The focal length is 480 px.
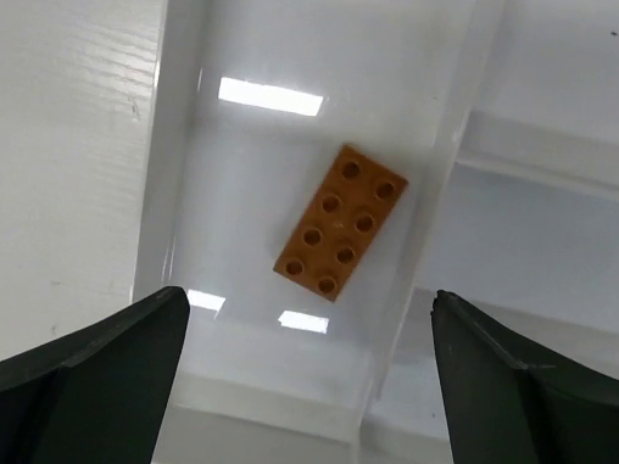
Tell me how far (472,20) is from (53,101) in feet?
0.577

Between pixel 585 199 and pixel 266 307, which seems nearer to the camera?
pixel 585 199

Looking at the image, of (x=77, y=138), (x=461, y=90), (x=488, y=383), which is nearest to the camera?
(x=488, y=383)

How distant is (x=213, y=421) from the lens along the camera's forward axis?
24.8 centimetres

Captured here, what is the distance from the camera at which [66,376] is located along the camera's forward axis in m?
0.081

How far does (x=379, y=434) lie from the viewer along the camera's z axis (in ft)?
0.796

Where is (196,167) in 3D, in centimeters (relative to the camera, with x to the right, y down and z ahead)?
(-4.9, -2.8, 21.1)

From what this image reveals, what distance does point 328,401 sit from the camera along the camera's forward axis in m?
0.241

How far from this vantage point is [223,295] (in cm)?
22.9

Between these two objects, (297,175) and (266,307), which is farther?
(266,307)

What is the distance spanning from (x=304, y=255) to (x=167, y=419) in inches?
4.53

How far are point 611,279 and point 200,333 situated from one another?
0.633 feet

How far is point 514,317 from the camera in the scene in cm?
21.7

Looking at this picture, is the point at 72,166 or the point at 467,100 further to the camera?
the point at 72,166

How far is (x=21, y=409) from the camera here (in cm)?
7.0

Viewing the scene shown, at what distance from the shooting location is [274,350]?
23.5 cm

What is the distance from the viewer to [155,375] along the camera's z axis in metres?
0.122

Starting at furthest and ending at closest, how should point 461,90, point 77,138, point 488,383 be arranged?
1. point 77,138
2. point 461,90
3. point 488,383

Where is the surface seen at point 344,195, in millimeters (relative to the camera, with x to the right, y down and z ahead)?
(15, -15, 200)

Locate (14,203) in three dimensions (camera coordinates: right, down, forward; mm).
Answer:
(-137, -13, 224)

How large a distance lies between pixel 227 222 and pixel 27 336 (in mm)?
125

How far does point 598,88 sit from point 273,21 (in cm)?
13.1

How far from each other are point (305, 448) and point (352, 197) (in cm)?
13.6
